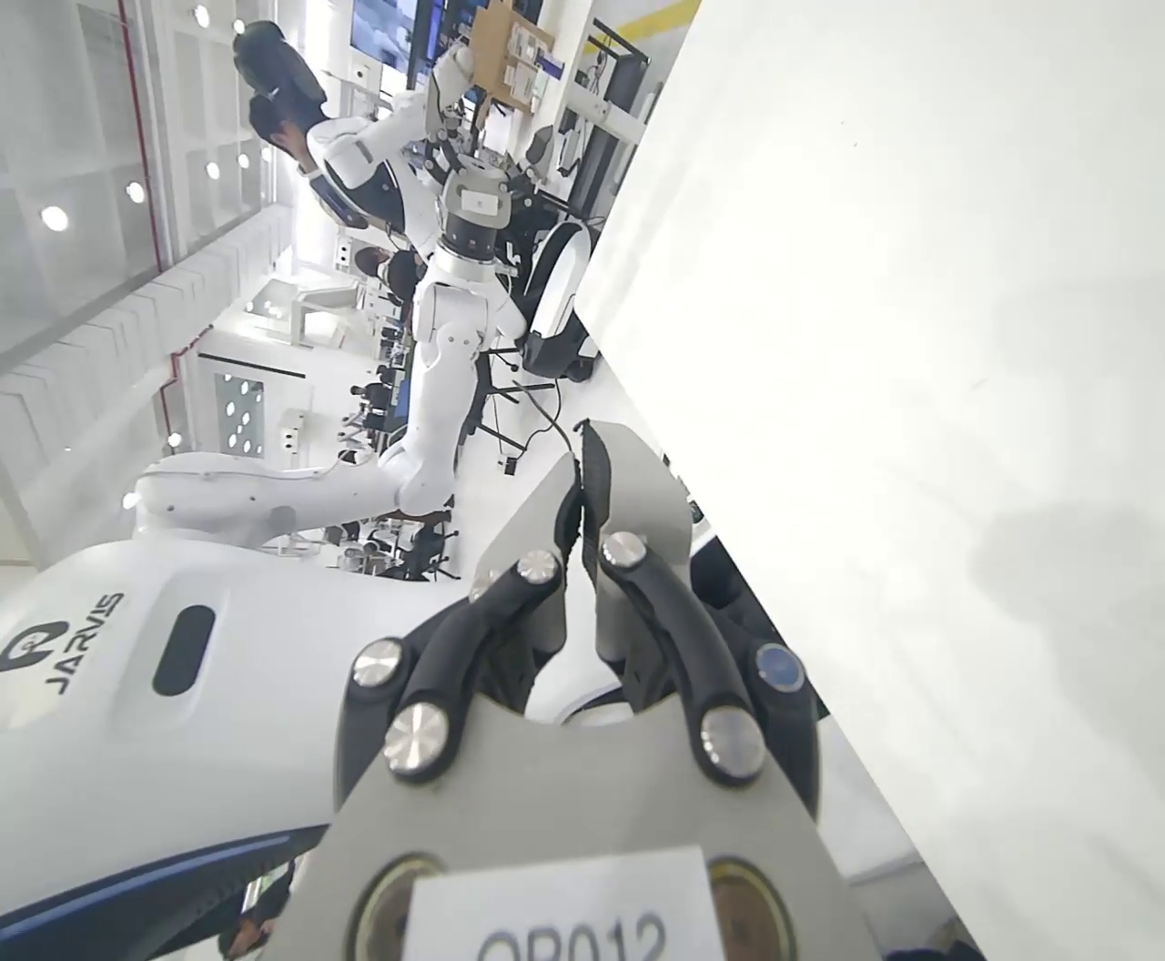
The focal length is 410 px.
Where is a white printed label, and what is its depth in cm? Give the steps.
Position in the image: (624, 905)
Edges: (411, 903), (712, 903)
Apparent size = 712 - 411 = 301 px
Real size ≈ 3.3 cm
Depth = focal length · real size / apparent size = 410 · 3.3 / 301 = 4.5 cm
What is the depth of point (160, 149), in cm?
412.6
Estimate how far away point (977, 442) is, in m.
0.204
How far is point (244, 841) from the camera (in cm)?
28.9
